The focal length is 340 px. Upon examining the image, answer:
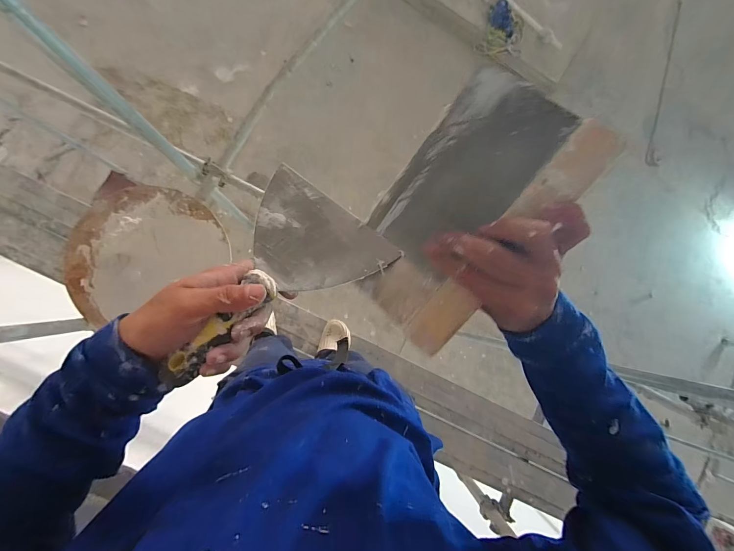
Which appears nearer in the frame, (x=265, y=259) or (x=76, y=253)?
(x=265, y=259)

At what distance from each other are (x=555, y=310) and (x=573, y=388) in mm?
76

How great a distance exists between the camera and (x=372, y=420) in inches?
14.96

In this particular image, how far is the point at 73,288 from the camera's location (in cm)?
122.0

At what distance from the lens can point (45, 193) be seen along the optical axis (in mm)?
1248

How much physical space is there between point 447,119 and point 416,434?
1.220 ft

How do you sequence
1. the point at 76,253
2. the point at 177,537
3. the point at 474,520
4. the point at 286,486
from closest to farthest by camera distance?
1. the point at 177,537
2. the point at 286,486
3. the point at 76,253
4. the point at 474,520

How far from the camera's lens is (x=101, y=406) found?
255 millimetres

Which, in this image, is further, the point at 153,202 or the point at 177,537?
the point at 153,202

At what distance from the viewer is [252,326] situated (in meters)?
0.262

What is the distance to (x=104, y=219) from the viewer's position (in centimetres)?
125.5

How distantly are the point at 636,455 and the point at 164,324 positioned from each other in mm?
391

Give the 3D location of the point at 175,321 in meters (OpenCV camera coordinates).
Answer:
(-0.137, 0.033, 0.240)

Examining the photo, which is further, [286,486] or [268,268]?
[268,268]

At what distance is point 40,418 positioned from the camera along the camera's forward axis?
0.234m

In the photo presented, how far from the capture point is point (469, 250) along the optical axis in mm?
232

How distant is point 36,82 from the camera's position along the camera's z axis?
1.353m

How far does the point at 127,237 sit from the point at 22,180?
1.411 ft

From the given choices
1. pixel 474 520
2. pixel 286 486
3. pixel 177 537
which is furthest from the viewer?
pixel 474 520

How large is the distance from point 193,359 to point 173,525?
103 mm

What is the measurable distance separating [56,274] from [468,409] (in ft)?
5.419

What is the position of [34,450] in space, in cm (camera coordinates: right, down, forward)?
(-23.0, 12.1, 23.3)

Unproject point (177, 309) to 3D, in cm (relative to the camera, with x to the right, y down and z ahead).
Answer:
(-13.5, 2.4, 24.0)
